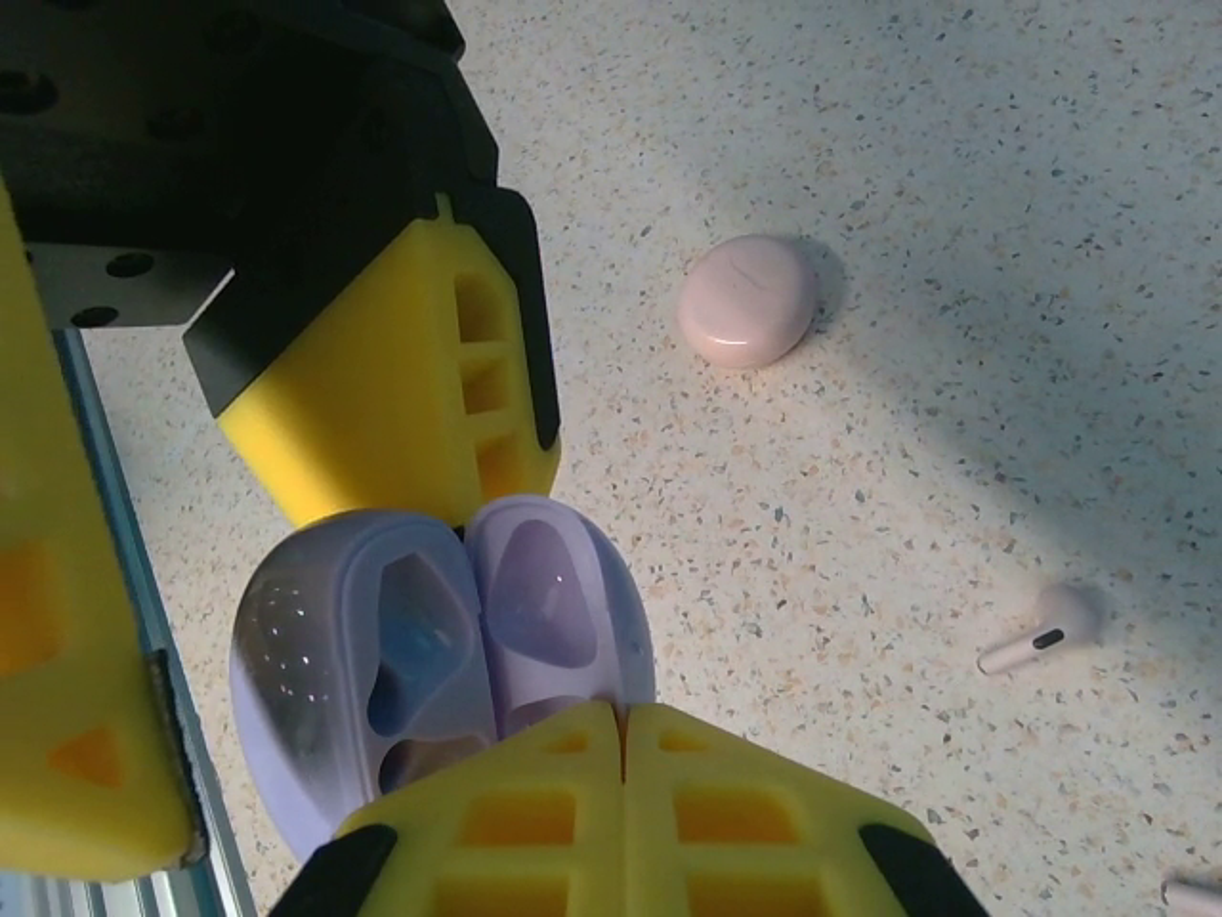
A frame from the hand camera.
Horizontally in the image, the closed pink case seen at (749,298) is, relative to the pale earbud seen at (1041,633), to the left.
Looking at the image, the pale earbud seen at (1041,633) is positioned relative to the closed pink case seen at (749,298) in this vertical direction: down.
